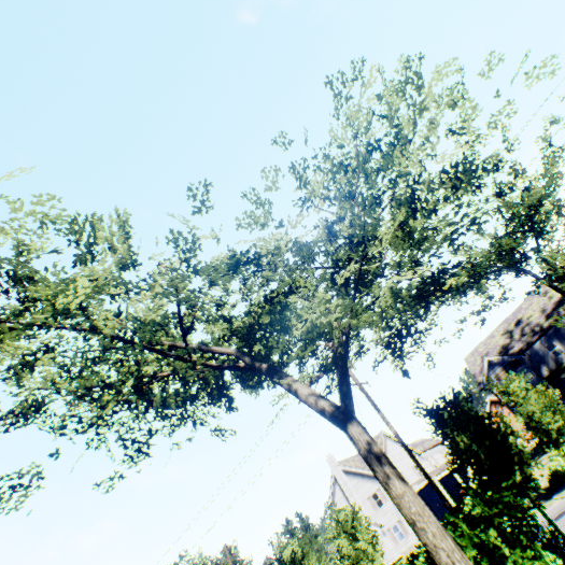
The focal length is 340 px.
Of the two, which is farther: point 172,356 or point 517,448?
point 517,448

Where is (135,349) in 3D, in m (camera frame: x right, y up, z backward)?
(-2.85, -1.30, -6.99)

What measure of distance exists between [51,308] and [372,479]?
42954 mm

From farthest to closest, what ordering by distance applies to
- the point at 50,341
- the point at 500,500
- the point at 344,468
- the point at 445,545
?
the point at 344,468
the point at 50,341
the point at 500,500
the point at 445,545

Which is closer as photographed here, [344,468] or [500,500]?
[500,500]

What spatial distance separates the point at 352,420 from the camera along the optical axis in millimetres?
7129

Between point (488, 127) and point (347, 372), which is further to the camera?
point (488, 127)

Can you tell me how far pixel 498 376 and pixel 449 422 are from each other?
27342 mm

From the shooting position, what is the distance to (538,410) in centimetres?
1931

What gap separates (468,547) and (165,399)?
6974 mm

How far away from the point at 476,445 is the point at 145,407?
36.4ft

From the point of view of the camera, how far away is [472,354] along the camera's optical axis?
41609 mm

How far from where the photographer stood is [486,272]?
3076 cm

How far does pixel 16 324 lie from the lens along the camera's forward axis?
5531mm

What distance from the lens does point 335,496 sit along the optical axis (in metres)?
43.1

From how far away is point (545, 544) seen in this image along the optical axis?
837 centimetres

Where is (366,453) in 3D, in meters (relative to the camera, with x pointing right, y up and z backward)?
(1.66, -3.34, -6.68)

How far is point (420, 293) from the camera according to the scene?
682 centimetres

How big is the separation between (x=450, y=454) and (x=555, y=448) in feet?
36.6

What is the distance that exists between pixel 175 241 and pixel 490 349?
4237 centimetres

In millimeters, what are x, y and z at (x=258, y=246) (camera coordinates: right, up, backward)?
(-589, 933, -9084)

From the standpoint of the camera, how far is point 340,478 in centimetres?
4231

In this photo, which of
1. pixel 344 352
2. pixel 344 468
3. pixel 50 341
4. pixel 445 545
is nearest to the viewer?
pixel 445 545
